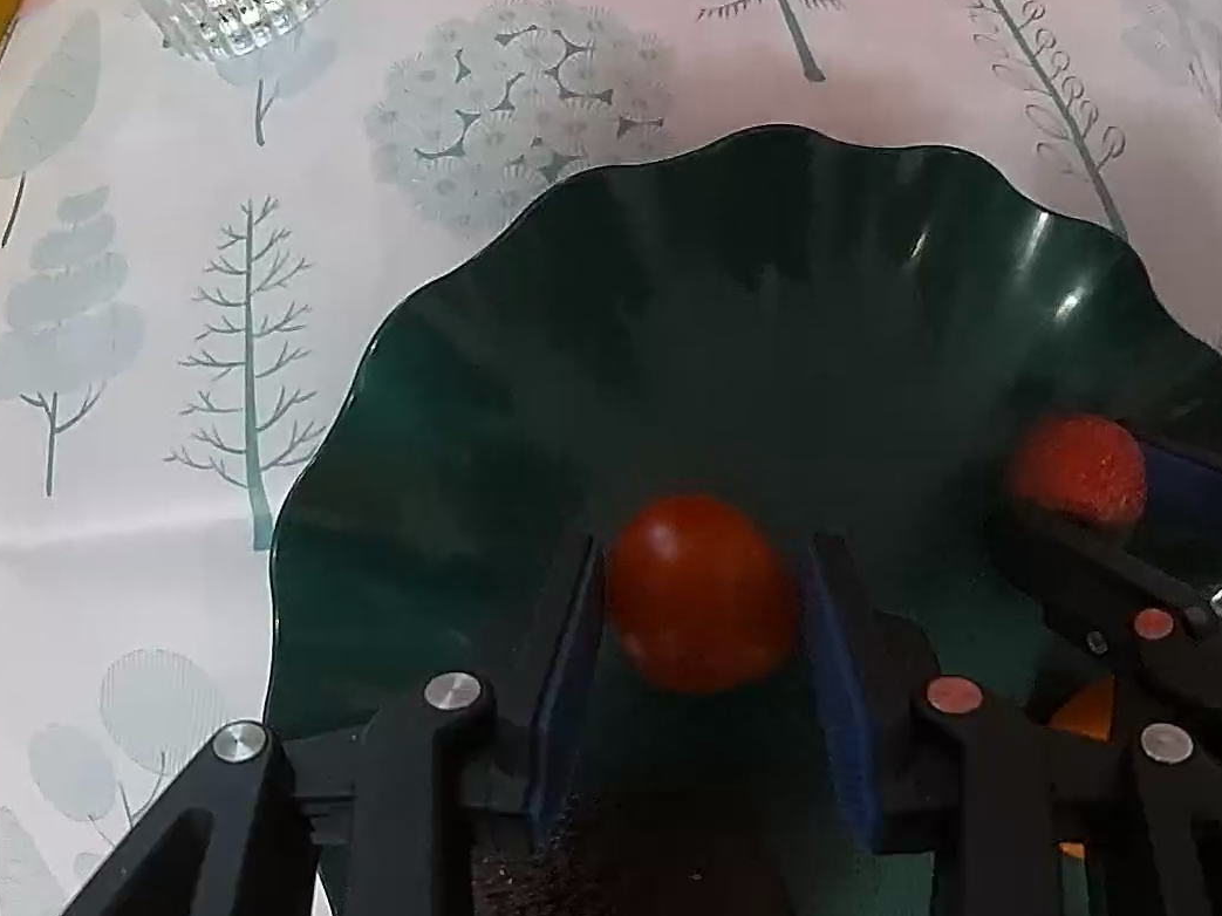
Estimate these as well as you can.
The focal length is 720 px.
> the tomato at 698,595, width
About 31mm
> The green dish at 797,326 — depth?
About 161mm
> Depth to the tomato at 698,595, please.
About 110mm
